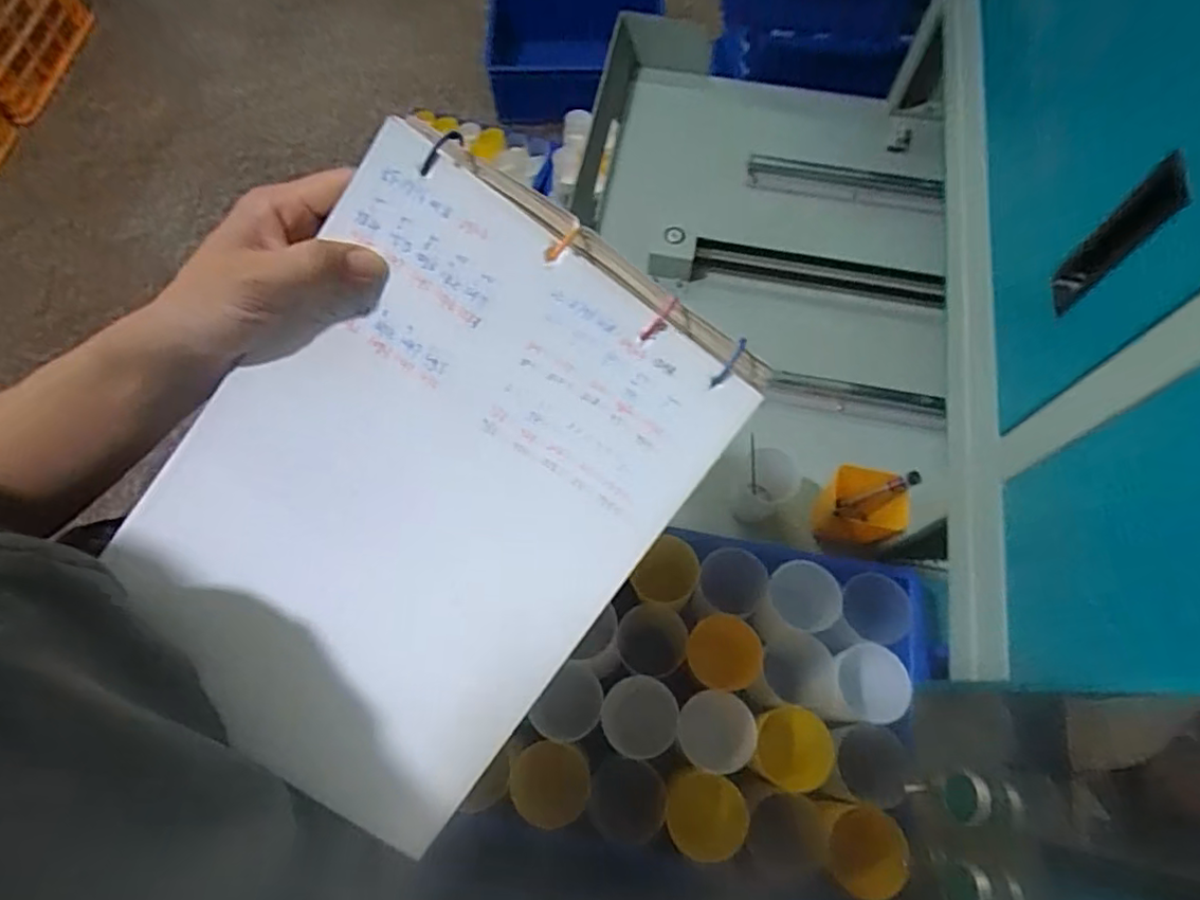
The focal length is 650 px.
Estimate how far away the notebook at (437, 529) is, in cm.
31.0
